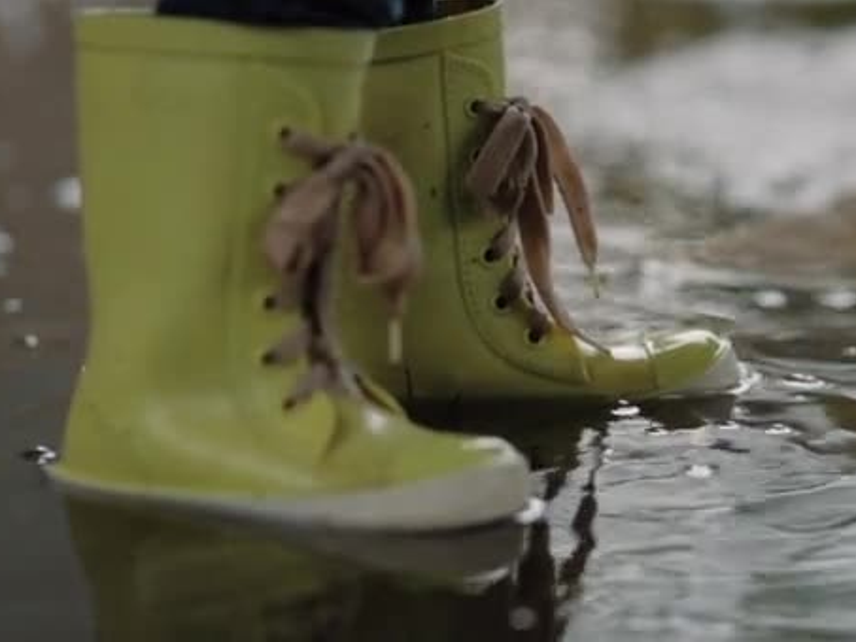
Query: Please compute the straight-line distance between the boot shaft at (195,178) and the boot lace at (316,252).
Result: Roughly 0.07 metres.
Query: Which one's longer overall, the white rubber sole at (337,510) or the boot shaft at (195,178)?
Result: The white rubber sole.
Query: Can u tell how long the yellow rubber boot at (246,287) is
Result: Roughly 0.26 metres.
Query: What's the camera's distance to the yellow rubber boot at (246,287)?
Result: Roughly 1.47 metres.
